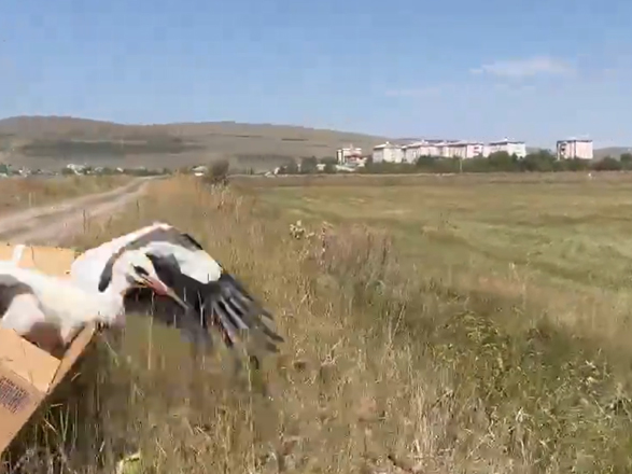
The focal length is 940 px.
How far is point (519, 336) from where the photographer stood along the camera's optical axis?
7561 mm

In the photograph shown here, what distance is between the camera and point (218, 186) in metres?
28.8

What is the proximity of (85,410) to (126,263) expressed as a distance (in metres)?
0.72

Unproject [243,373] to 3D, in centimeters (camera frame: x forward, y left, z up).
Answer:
(441, 34, -64)

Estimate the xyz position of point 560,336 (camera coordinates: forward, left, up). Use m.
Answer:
(8.29, -2.17, -0.89)

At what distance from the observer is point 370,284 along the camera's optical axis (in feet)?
29.4

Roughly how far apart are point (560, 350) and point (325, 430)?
387 cm

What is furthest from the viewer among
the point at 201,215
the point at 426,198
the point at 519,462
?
the point at 426,198

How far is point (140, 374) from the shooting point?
429 centimetres

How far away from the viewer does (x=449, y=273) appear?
45.0 ft

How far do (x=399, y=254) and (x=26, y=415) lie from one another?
1100 centimetres

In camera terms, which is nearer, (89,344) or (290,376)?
(89,344)

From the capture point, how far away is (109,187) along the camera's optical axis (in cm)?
4486

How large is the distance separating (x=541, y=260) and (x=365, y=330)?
1827cm

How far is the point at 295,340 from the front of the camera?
5.42 m

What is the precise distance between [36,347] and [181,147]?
178ft

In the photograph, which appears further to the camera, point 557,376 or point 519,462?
point 557,376

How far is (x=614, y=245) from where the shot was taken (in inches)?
1141

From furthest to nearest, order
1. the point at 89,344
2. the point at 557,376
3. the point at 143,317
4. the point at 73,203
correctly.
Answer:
1. the point at 73,203
2. the point at 557,376
3. the point at 143,317
4. the point at 89,344

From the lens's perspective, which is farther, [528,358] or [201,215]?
[201,215]

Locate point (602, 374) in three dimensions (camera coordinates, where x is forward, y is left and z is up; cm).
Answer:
(635, -195, -94)

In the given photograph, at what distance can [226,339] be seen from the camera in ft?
13.3

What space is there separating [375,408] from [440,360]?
1.42 metres
